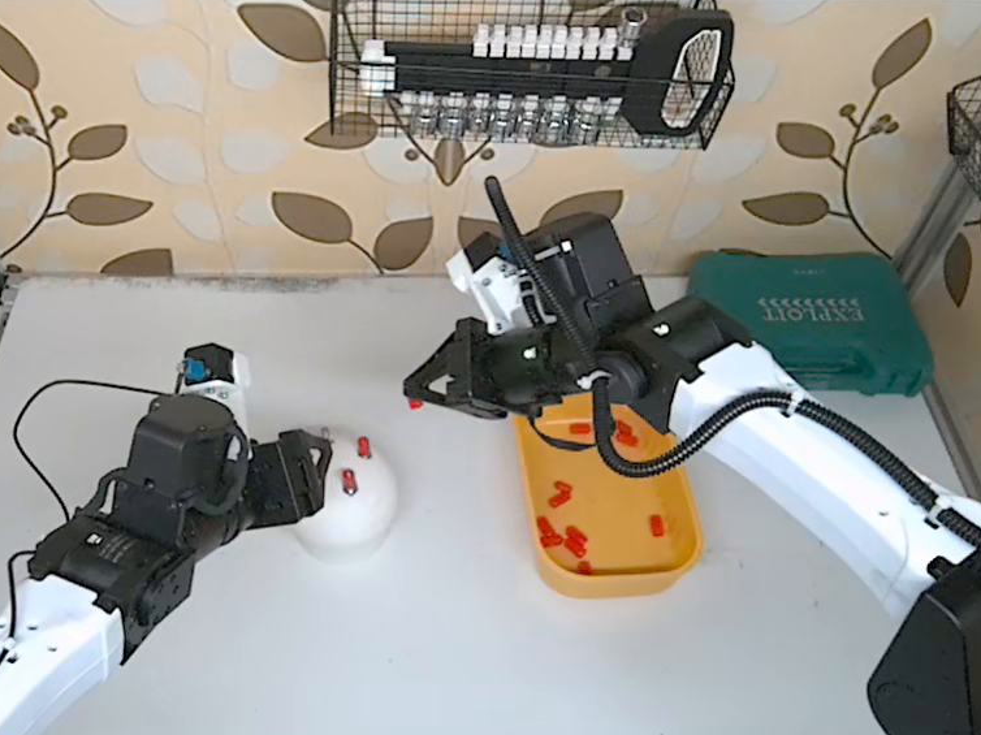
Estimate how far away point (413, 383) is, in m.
0.803
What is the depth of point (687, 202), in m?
1.173
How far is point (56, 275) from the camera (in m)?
1.243
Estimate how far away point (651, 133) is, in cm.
90.4
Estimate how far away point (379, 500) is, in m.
0.919
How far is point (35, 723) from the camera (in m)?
0.509
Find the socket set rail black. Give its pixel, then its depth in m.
(668, 73), 0.855 m
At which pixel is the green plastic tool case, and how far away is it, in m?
(835, 320), 1.119 m
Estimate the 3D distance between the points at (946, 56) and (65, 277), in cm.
105.5
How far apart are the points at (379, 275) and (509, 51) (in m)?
0.469
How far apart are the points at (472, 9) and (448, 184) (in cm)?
24.2
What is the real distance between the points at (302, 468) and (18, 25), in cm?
59.9
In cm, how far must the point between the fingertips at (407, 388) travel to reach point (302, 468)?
13.2
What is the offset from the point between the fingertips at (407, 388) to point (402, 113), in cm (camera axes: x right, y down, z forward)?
-0.3, -25.2, 6.5
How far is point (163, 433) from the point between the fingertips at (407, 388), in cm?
26.8
